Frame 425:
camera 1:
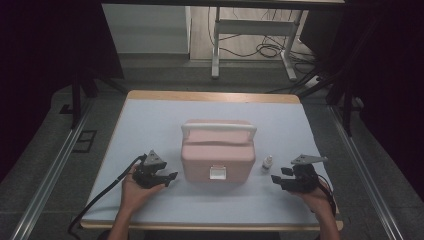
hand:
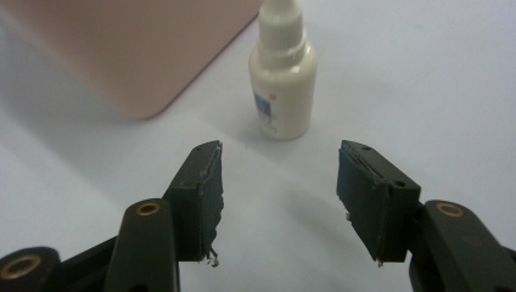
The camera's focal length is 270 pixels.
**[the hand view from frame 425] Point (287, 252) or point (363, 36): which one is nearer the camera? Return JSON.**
{"answer": "point (287, 252)"}

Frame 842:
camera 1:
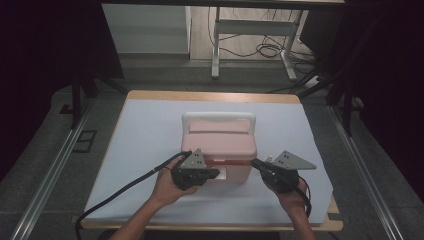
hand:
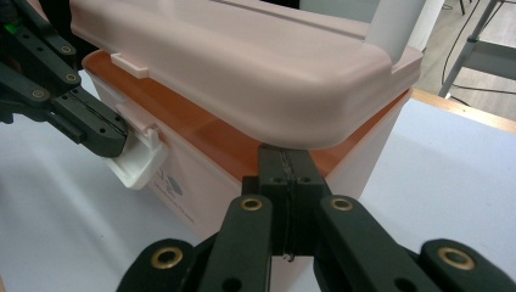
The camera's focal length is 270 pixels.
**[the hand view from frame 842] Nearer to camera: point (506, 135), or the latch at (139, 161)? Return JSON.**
{"answer": "latch at (139, 161)"}

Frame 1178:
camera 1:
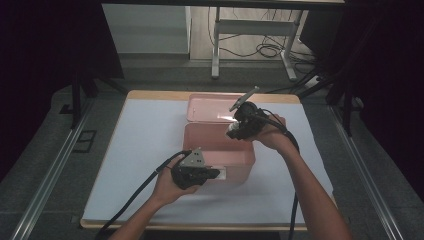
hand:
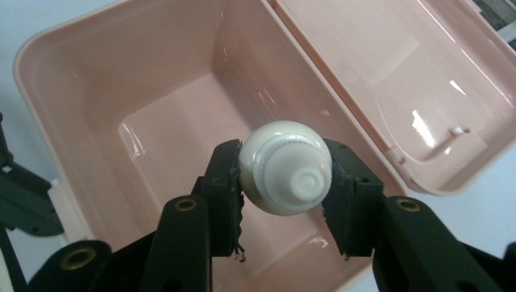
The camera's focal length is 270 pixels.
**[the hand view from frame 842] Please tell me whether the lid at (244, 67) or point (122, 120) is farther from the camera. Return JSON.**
{"answer": "point (122, 120)"}

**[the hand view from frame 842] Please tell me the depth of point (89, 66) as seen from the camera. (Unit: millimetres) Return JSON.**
{"answer_mm": 198}

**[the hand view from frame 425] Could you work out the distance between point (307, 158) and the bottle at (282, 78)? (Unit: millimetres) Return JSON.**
{"answer_mm": 55}

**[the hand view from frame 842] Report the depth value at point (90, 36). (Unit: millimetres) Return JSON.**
{"answer_mm": 175}

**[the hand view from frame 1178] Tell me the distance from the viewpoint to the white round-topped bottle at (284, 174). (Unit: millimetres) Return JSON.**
{"answer_mm": 78}

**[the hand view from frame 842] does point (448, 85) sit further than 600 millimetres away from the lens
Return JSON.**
{"answer": true}

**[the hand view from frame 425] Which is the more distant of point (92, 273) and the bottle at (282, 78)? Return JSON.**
{"answer": "bottle at (282, 78)"}

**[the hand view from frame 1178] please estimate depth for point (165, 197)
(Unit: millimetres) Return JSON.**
{"answer_mm": 260}

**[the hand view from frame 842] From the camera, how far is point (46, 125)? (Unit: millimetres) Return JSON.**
{"answer_mm": 350}

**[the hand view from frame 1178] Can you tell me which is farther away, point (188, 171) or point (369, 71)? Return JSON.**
{"answer": "point (188, 171)"}

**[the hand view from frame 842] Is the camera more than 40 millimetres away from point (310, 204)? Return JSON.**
{"answer": true}

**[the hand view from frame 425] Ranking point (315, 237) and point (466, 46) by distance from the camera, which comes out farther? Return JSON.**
{"answer": "point (466, 46)"}

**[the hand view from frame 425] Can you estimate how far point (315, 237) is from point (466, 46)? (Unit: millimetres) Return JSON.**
{"answer_mm": 157}

